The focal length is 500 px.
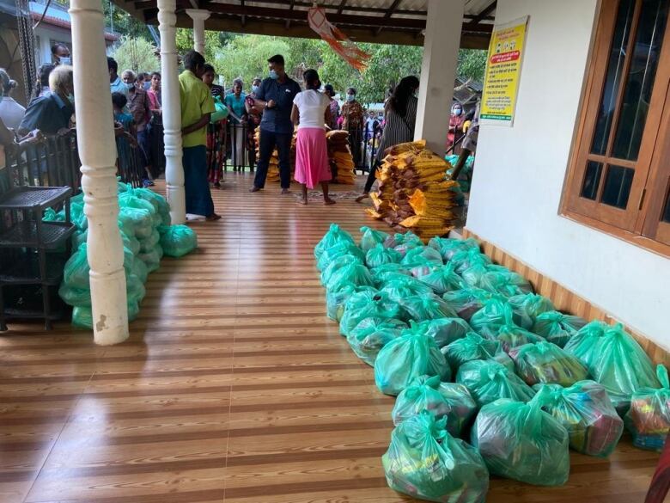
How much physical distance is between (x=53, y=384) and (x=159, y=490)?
973 millimetres

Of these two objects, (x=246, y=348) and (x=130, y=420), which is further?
(x=246, y=348)

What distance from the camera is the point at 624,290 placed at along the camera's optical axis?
283cm

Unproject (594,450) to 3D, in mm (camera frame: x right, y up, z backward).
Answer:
(1112, -853, -2135)

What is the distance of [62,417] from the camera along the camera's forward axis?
2.20m

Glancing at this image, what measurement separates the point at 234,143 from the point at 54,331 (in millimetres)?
6849

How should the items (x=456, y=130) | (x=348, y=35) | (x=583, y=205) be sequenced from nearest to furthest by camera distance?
(x=583, y=205)
(x=348, y=35)
(x=456, y=130)

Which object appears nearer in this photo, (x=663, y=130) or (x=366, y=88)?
(x=663, y=130)

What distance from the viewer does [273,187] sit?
312 inches

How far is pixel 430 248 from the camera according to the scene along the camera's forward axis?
4379mm

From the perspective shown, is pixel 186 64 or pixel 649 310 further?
pixel 186 64

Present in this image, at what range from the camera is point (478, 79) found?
671 inches

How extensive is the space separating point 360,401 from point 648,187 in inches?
77.5

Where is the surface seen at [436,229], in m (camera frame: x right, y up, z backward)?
(1.09, 0.24, -5.34)

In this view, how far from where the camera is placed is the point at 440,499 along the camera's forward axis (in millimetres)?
1814

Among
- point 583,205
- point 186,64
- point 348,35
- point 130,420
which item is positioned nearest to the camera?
point 130,420

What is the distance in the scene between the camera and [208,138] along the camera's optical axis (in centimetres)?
743

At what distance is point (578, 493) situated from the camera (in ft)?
6.38

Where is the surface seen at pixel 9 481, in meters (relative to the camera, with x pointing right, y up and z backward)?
(-1.19, -0.84, -1.83)

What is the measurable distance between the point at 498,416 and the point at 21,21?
10.9m

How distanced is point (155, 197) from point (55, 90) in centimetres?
137

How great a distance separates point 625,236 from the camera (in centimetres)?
285

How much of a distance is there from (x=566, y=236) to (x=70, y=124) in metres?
4.42
